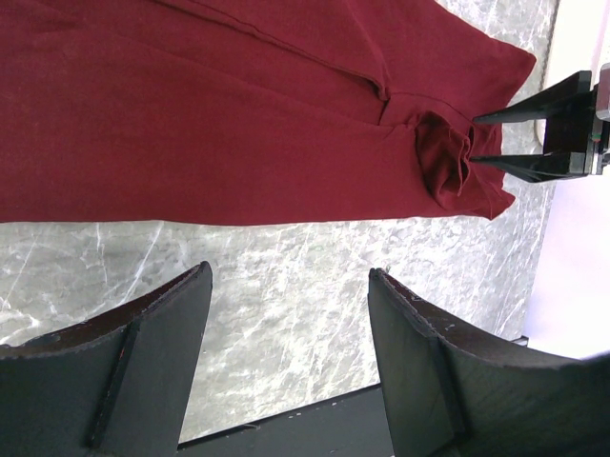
[request] So is pixel column 461, row 186 further from the camera than 90 centimetres, would you say? Answer yes or no.
[reply] no
[request] So how far away from us is pixel column 174, row 19 in this picture in centimetres? No need to be exact.
[reply] 25 centimetres
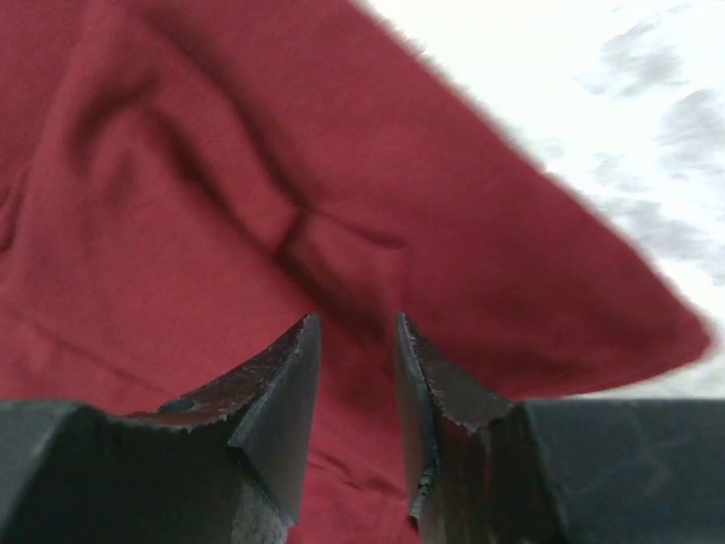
[request] So is pixel column 56, row 349 further from the camera than 7.7 centimetres, would you say? Answer yes or no.
[reply] yes
[request] So how far away from us is pixel column 615, row 245 in this picture in centimetres? No need to be exact.
[reply] 16 centimetres
